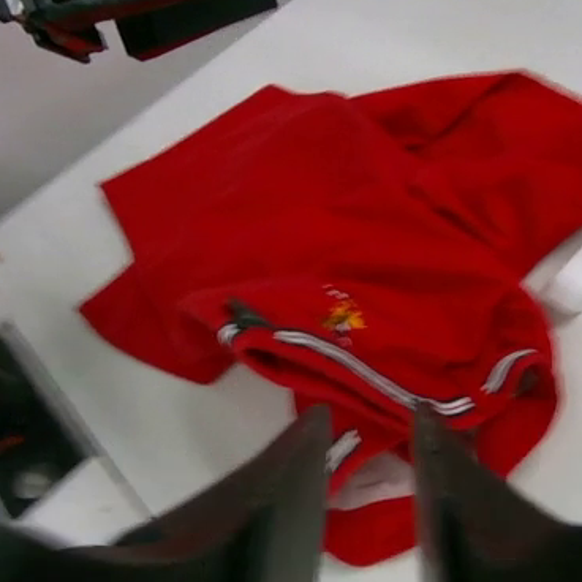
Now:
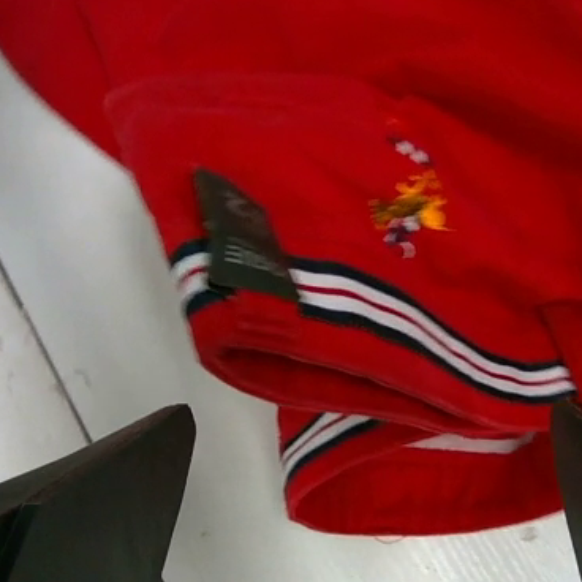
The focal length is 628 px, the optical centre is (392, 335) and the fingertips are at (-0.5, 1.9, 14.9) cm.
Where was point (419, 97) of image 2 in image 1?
[343, 277]
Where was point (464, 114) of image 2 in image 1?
[374, 280]
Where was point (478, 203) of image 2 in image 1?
[388, 318]
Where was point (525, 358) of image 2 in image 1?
[441, 396]
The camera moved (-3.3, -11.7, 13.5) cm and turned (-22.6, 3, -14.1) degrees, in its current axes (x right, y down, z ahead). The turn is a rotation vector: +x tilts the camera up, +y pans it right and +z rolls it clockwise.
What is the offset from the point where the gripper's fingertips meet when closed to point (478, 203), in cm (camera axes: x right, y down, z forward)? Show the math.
In image 1: (388, 318)
Lens distortion: small
Corrected for the turn = (388, 318) rotated by (22.6, -3, 14.1) degrees = (390, 51)
Shift in y = 51 - 203 = -152 px
Pixels from centre = 51 - 335 = -284 px
Depth = (focal length * move down - pixels from centre * move ahead) / shift = (628 * (-11.7) - (-284) * 13.5) / (-152) = (-7347.6 - (-3834)) / (-152) = -3513.6 / (-152) = 23.1 cm
Right of the camera = (x - centre x) * depth / focal length = (478 - 392) * 23.1 / 628 = 3.2 cm
Down from the camera = (y - centre y) * depth / focal length = (203 - 335) * 23.1 / 628 = -4.9 cm
Offset = (right, down, depth) - fingertips = (3.2, -4.9, 23.1) - (-0.5, 1.9, 14.9) = (3.7, -6.8, 8.2) cm
Would closing now pinch that exact spot? no
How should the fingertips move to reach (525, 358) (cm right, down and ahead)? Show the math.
In image 1: (441, 396)
Lens distortion: small
Corrected for the turn = (441, 396) rotated by (22.6, -3, 14.1) degrees = (424, 152)
Shift in y = 152 - 358 = -206 px
Pixels from centre = 152 - 335 = -183 px
Depth = (focal length * move down - pixels from centre * move ahead) / shift = (628 * (-11.7) - (-183) * 13.5) / (-206) = (-7347.6 - (-2470.5)) / (-206) = -4877.1 / (-206) = 23.7 cm
Right of the camera = (x - centre x) * depth / focal length = (525 - 392) * 23.7 / 628 = 5.0 cm
Down from the camera = (y - centre y) * depth / focal length = (358 - 335) * 23.7 / 628 = 0.9 cm
Offset = (right, down, depth) - fingertips = (5.0, 0.9, 23.7) - (-0.5, 1.9, 14.9) = (5.5, -1.0, 8.8) cm
Would closing now pinch that exact spot? no
